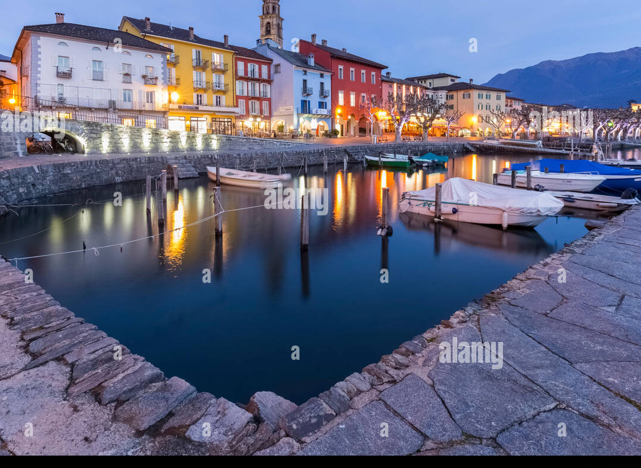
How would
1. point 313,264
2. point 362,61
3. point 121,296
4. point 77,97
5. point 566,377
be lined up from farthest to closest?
point 362,61 → point 77,97 → point 313,264 → point 121,296 → point 566,377

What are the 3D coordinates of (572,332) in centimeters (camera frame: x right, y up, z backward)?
(341, -134, -615)

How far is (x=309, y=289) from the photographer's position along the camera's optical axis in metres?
12.5

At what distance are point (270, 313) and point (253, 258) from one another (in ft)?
15.4

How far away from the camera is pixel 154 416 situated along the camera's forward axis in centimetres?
376

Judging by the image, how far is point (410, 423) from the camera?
4.11m

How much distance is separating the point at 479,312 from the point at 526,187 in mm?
23237

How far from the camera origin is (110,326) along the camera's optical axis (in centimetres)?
992

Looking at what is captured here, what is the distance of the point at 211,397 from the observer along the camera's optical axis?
13.9 feet

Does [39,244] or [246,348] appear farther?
[39,244]

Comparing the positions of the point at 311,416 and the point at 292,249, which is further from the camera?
the point at 292,249

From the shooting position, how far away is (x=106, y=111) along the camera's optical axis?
4084cm

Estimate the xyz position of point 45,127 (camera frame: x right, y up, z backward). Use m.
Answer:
(-18.60, 7.22, -28.43)

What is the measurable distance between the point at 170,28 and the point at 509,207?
47933 millimetres

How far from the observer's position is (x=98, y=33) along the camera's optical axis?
40853 mm

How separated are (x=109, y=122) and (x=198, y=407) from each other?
41252 mm

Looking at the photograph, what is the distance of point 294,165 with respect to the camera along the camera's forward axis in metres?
46.2

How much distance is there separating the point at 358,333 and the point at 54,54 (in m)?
41.1

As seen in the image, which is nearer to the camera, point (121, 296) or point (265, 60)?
point (121, 296)

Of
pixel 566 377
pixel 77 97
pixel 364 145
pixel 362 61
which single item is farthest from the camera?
pixel 362 61

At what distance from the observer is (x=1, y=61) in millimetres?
56523

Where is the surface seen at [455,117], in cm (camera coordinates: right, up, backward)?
(2386, 2078, -7872)
